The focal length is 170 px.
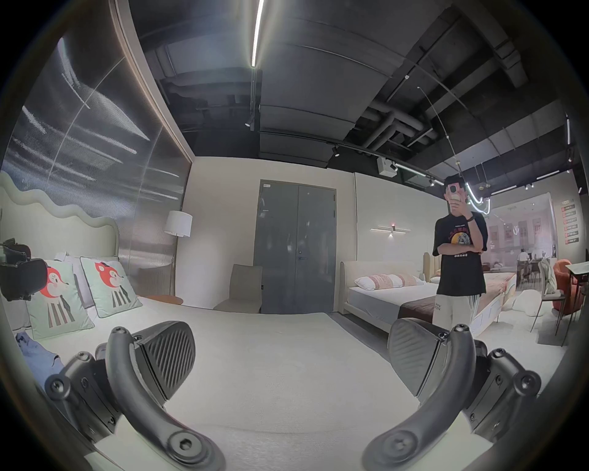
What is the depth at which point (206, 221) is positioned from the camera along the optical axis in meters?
2.704

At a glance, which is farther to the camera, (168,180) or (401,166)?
(401,166)

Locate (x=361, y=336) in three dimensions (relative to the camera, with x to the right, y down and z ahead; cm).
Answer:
(85.0, 126.9, 188.1)

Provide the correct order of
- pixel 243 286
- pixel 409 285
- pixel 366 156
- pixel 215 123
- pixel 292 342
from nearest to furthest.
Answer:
pixel 292 342 < pixel 243 286 < pixel 409 285 < pixel 215 123 < pixel 366 156

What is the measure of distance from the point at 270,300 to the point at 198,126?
12.581 feet

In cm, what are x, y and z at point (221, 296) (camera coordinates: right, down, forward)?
(-119.4, 99.5, 259.8)

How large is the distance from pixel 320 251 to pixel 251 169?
1.957 metres

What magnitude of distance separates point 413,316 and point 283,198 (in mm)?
2607

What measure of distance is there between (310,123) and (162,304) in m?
2.676

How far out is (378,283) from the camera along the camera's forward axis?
250.7 centimetres

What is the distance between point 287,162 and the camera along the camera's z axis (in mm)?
3128

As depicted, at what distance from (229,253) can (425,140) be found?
467.8 cm

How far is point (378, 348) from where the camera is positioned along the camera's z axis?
1.512 meters

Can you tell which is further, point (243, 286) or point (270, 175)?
point (270, 175)

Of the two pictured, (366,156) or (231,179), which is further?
(366,156)

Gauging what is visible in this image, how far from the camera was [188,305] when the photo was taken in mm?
2446

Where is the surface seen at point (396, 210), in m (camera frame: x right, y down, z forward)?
(2.277, -0.575, 3.464)

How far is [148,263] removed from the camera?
1.691 metres

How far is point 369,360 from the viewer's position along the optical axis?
0.583 m

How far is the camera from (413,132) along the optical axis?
2665 millimetres

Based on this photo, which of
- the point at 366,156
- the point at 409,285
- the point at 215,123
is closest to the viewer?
the point at 409,285

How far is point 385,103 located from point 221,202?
342.2 centimetres

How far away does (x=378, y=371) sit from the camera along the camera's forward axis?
0.491 metres
